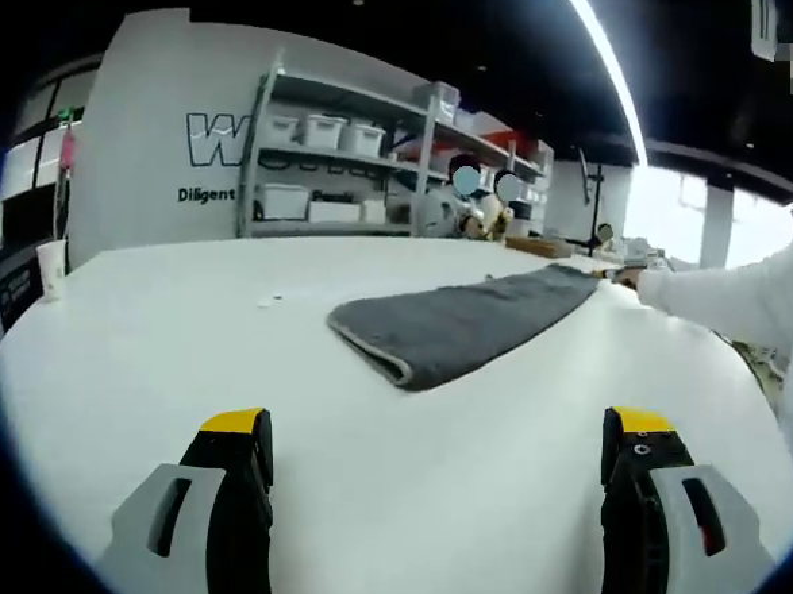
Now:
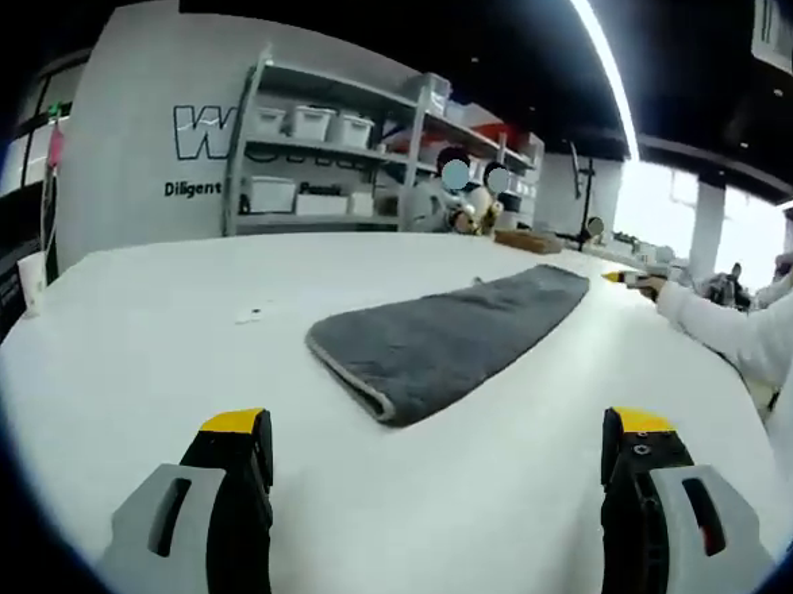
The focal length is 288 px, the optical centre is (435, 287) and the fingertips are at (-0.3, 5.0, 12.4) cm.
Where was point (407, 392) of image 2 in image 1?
[425, 360]
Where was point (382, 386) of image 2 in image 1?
[402, 354]
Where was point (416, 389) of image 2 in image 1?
[433, 358]
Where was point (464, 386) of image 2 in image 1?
[478, 359]
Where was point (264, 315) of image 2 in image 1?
[283, 301]
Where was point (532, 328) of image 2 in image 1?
[543, 316]
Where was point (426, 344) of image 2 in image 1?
[442, 324]
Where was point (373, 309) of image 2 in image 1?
[392, 297]
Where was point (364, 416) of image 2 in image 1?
[382, 382]
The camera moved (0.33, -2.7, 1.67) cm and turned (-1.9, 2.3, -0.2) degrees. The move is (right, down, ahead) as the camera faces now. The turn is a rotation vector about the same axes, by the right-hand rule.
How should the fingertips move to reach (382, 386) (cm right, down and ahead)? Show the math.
Same point in image 1: (402, 354)
Lens distortion: too large to triangulate
Estimated depth ≈ 19.4 cm
Right of the camera ≈ -3.7 cm
Down from the camera ≈ 7.1 cm
Offset = (right, down, depth) - fingertips = (-3.7, 7.1, 19.4) - (-0.3, 5.0, 12.4) = (-3.4, 2.1, 7.0) cm
Between the fingers? no
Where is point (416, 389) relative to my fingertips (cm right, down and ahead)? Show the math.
Same point in image 1: (433, 358)
Lens distortion: too large to triangulate
Estimated depth ≈ 20.1 cm
Right of the camera ≈ -1.4 cm
Down from the camera ≈ 7.5 cm
Offset = (right, down, depth) - fingertips = (-1.4, 7.5, 20.1) - (-0.3, 5.0, 12.4) = (-1.1, 2.5, 7.7) cm
Between the fingers? no
